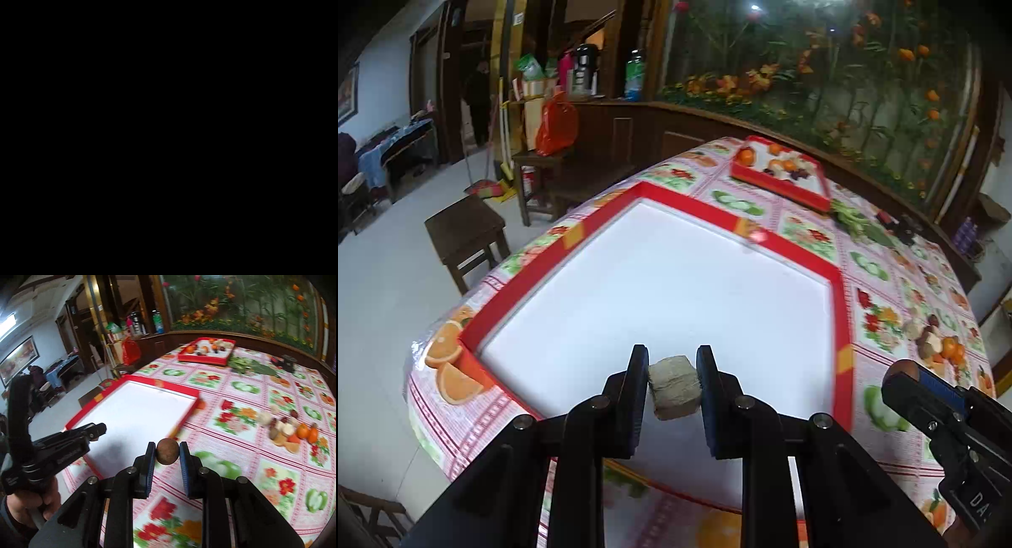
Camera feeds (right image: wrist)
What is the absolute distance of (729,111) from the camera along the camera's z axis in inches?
37.64

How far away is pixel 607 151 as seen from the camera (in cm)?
115.6

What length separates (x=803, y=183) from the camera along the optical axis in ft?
1.409

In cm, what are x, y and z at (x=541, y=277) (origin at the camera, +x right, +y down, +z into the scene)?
(-9.3, -0.5, 16.8)

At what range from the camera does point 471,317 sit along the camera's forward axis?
0.464 feet

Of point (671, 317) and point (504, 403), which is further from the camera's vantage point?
point (671, 317)

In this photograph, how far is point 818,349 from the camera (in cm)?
17.7

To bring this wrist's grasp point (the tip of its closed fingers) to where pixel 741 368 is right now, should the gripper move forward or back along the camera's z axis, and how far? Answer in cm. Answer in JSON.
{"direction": "forward", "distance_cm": 2.7}

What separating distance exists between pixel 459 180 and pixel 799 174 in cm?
256.8

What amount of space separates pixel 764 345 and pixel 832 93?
1227mm

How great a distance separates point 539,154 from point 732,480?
129.2 cm

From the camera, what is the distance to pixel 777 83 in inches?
31.22

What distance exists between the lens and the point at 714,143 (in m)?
0.505

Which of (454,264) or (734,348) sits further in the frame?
(454,264)

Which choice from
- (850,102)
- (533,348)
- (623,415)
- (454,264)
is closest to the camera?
(623,415)

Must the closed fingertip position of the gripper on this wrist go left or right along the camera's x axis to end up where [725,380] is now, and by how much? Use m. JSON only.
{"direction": "right", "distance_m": 0.020}

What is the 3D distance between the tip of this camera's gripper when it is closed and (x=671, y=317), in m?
0.046

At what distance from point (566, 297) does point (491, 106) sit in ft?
6.338

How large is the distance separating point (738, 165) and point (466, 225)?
28.73 inches

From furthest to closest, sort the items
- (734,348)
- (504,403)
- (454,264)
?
1. (454,264)
2. (734,348)
3. (504,403)

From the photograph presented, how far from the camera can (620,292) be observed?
182 millimetres

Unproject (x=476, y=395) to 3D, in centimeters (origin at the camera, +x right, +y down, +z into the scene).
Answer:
(-11.5, 6.4, 11.1)

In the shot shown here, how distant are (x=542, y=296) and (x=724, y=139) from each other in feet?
1.893

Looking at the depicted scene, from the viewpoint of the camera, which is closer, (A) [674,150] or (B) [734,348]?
(B) [734,348]

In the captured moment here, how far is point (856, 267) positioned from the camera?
0.906 ft

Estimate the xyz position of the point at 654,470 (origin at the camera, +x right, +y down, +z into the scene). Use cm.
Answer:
(-0.9, 9.4, 10.7)

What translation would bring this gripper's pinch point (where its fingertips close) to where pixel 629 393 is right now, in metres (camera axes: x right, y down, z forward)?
(-0.015, 0.003, -0.045)
